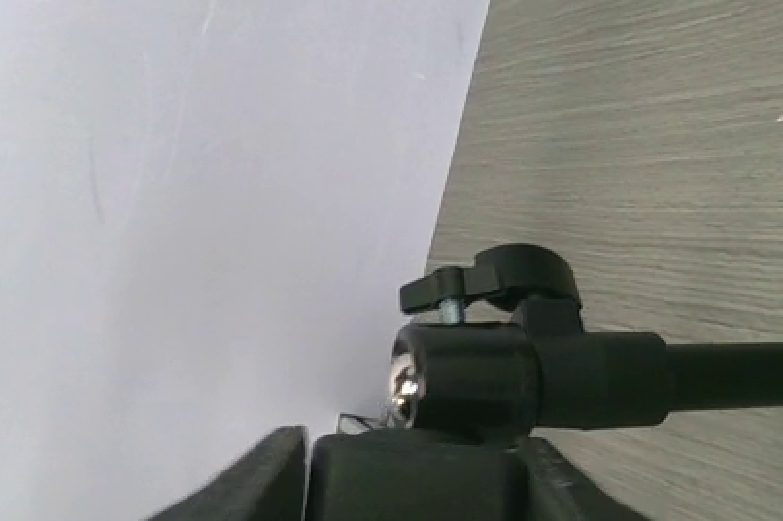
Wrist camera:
How far does the hand need to go straight ahead to be even with the small black phone stand at column 731, row 376 (cm)?
Answer:
3.1 cm
Is the closest approach of the TCP's axis to the small black phone stand at column 731, row 376 within 3.4 cm?
Answer:
No
